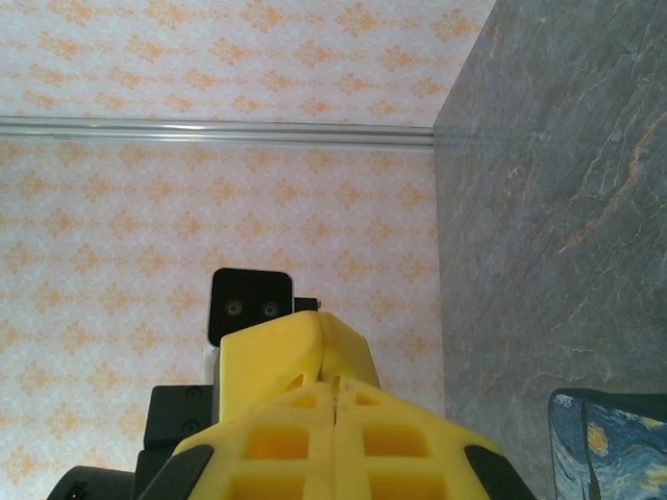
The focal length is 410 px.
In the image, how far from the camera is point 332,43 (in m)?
0.57

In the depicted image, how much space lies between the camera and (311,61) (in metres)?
0.62

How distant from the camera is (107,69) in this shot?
2.096 feet

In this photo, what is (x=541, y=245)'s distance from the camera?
1.195 ft

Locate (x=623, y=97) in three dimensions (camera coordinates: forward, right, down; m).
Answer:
(0.265, 0.188, -0.098)

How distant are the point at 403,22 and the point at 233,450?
57.9cm

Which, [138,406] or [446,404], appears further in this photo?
[138,406]

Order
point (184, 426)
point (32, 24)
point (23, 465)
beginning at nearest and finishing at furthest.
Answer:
point (184, 426), point (32, 24), point (23, 465)

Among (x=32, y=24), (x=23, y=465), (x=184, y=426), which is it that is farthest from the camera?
(x=23, y=465)

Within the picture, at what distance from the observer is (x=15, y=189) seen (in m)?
0.79

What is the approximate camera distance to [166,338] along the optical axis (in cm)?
74.0

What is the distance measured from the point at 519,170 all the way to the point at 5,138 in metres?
0.94

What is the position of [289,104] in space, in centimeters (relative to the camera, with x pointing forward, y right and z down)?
(73.6, -8.8, -25.7)

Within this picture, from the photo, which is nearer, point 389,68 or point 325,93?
point 389,68

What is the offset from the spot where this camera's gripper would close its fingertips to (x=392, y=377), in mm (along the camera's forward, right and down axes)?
(641, 98, 201)

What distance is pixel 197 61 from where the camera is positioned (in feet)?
2.04

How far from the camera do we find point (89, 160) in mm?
800

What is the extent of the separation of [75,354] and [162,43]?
557 millimetres

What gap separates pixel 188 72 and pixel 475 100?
1.452ft

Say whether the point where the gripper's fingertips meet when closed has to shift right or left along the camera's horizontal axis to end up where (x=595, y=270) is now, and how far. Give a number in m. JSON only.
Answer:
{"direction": "right", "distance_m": 0.185}

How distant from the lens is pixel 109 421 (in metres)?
0.71

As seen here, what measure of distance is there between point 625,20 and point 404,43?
0.35 metres

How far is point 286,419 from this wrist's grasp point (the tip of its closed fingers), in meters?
0.02

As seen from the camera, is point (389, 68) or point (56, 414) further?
point (56, 414)

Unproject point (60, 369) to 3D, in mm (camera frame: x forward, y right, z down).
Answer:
(725, -497, 221)

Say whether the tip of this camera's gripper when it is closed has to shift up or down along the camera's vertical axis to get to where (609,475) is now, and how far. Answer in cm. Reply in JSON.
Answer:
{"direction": "down", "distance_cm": 5.9}

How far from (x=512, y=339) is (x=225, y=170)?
23.98 inches
